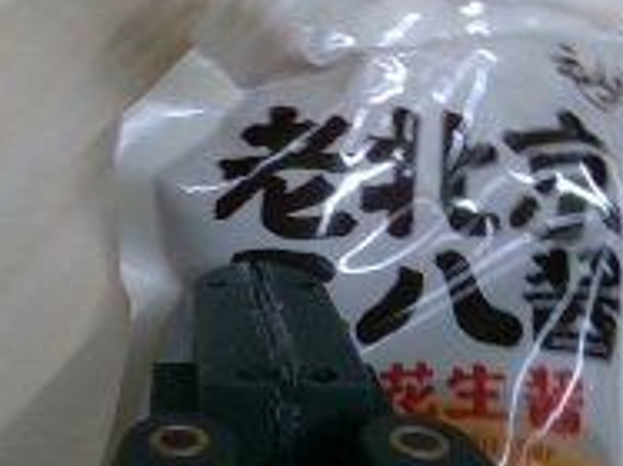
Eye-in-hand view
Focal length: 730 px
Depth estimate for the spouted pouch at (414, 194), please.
3.7 in
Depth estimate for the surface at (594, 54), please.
4.1 in
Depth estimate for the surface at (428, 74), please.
3.8 in
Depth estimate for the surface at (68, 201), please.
4.5 in
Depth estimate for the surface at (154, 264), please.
4.1 in
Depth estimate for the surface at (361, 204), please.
3.7 in
